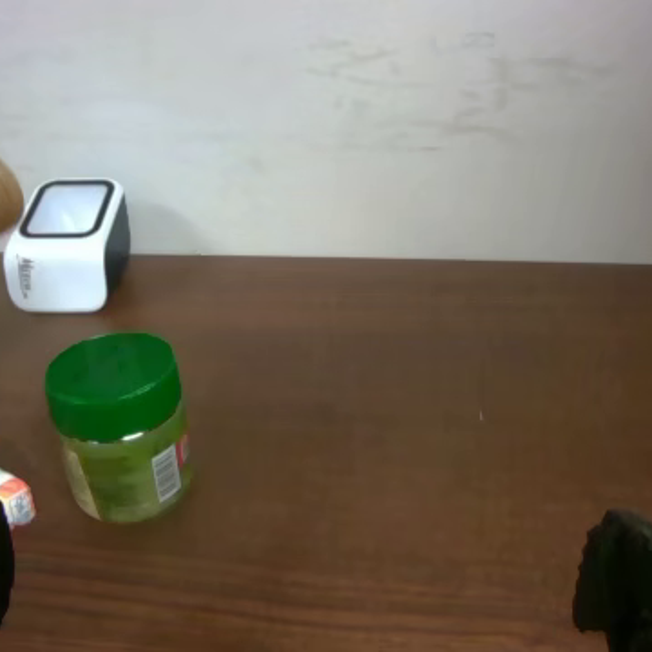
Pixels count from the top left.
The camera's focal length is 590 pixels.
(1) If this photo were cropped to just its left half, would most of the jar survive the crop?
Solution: yes
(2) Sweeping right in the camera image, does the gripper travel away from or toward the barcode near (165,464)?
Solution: away from
